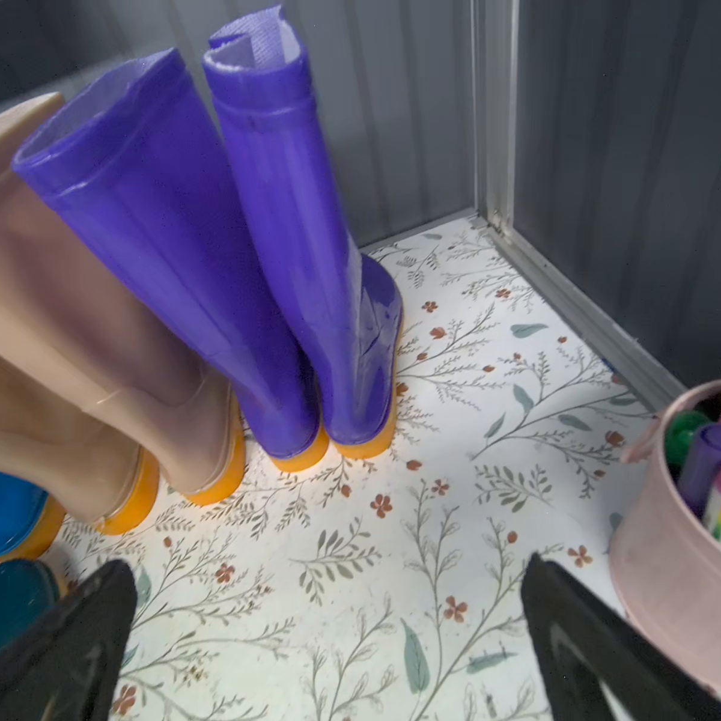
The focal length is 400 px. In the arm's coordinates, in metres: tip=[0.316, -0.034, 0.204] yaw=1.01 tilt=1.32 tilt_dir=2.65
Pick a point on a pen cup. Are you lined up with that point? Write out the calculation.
Pen cup: at (700, 598)
Spot straight below the gripper: below the image
Error right in the image ~ 0.127 m
Error up in the image ~ 0.027 m
Image right, in the arm's axes = (cos(yaw), sin(yaw)) = (cos(1.01), sin(1.01)) = (0.532, 0.847)
Image up, in the arm's axes = (-sin(yaw), cos(yaw)) = (-0.847, 0.532)
Move = error right * image right + error up * image up = 0.127 * (0.532, 0.847) + 0.027 * (-0.847, 0.532) = (0.045, 0.122) m
New position = tip + move = (0.316, -0.034) + (0.045, 0.122) = (0.361, 0.088) m
Length of the move = sqrt(0.045**2 + 0.122**2) = 0.130 m
Lined up (within 0.02 m)? 0.130 >= 0.02, so no
